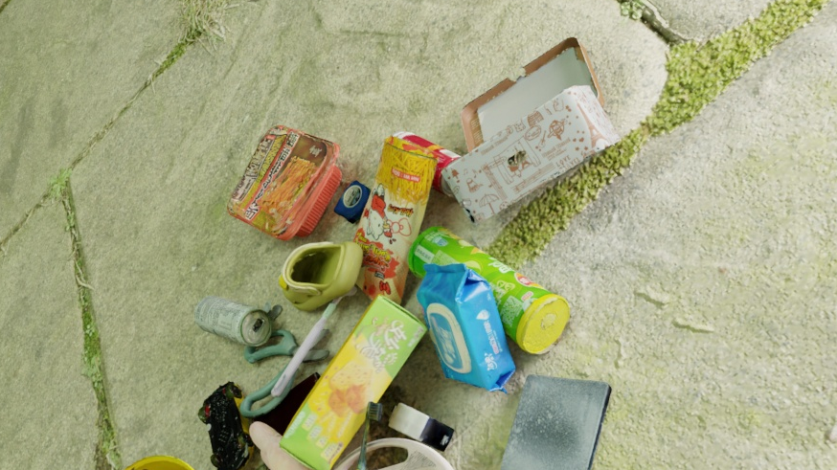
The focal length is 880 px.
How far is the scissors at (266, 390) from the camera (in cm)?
123.4
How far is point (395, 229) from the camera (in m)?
1.113
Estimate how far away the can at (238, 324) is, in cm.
131.4
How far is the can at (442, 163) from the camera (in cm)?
118.2
